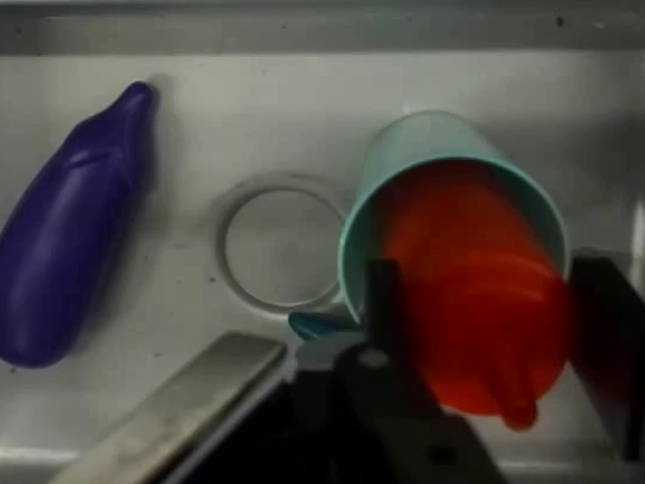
the light blue cup at [422, 139] depth (from camera) (meters)	0.21
